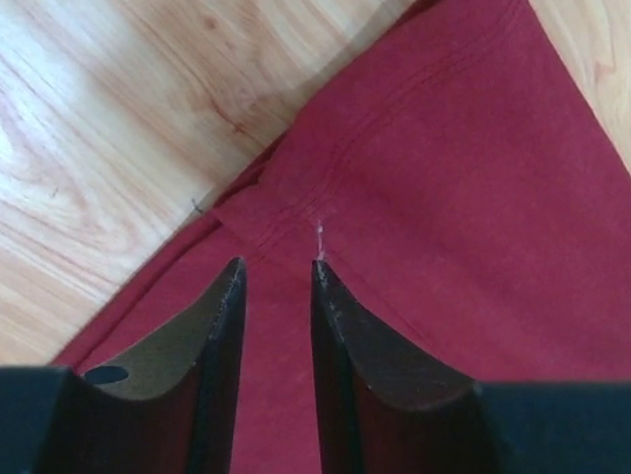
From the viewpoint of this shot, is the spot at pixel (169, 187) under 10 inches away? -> yes
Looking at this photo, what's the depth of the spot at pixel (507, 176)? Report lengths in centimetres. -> 20.5 centimetres
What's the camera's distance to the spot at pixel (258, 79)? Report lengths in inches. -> 6.6 inches
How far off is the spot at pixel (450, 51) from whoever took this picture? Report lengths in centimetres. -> 17.6 centimetres
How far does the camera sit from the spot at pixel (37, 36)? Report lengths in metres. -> 0.143 metres
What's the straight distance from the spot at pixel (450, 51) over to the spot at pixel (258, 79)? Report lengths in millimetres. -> 64 millimetres
